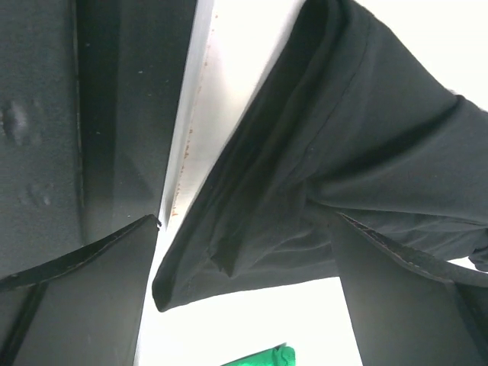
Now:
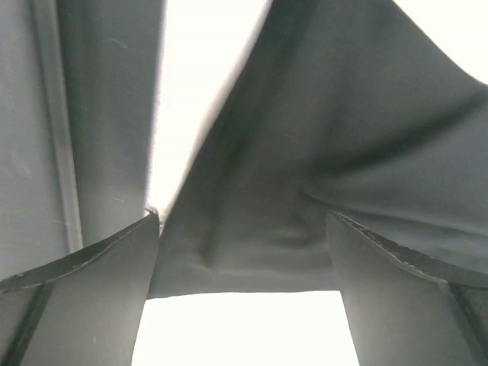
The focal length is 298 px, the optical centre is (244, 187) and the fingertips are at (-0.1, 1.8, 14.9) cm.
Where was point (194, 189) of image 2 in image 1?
[210, 203]
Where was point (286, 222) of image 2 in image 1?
[294, 224]
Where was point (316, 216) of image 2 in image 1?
[320, 217]
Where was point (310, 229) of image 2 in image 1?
[315, 229]
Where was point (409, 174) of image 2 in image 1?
[397, 175]
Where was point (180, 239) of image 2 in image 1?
[196, 249]
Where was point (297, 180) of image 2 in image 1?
[304, 188]
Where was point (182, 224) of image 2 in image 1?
[197, 234]
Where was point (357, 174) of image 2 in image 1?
[357, 180]
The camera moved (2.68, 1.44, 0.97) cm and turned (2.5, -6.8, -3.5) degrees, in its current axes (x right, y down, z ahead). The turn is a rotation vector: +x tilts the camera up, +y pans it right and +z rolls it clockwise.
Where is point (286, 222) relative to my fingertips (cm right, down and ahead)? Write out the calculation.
In image 1: (294, 224)
Lens distortion: small
Without the rotation = (294, 224) rotated by (-2.5, 6.8, 3.5) degrees = (329, 243)
Shift in x = 329 − 286 = 43 px
Pixels from centre = 329 − 244 = 85 px
Depth = (focal length × move right − pixels from centre × move ahead) ÷ shift = (298 × 2.68 − 85 × 0.97) ÷ 43 = (798.64 − 82.45) ÷ 43 = 716.19 ÷ 43 = 16.7 cm
Right of the camera = (x − centre x) × depth ÷ focal length = (286 − 244) × 16.7 ÷ 298 = 2.4 cm
Down from the camera = (y − centre y) × depth ÷ focal length = (222 − 187) × 16.7 ÷ 298 = 2.0 cm
Offset = (right, down, depth) − fingertips = (2.4, 2.0, 16.7) − (-0.1, 1.8, 14.9) = (2.5, 0.2, 1.8) cm
Between the fingers? maybe
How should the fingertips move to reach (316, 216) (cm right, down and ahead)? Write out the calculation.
In image 1: (320, 217)
Lens distortion: small
Without the rotation = (320, 217) rotated by (-2.5, 6.8, 3.5) degrees = (357, 238)
Shift in x = 357 − 316 = 41 px
Pixels from centre = 357 − 244 = 113 px
Depth = (focal length × move right − pixels from centre × move ahead) ÷ shift = (298 × 2.68 − 113 × 0.97) ÷ 41 = (798.64 − 109.61) ÷ 41 = 689.03 ÷ 41 = 16.8 cm
Right of the camera = (x − centre x) × depth ÷ focal length = (316 − 244) × 16.8 ÷ 298 = 4.1 cm
Down from the camera = (y − centre y) × depth ÷ focal length = (216 − 187) × 16.8 ÷ 298 = 1.6 cm
Offset = (right, down, depth) − fingertips = (4.1, 1.6, 16.8) − (-0.1, 1.8, 14.9) = (4.2, -0.2, 1.9) cm
Between the fingers? maybe
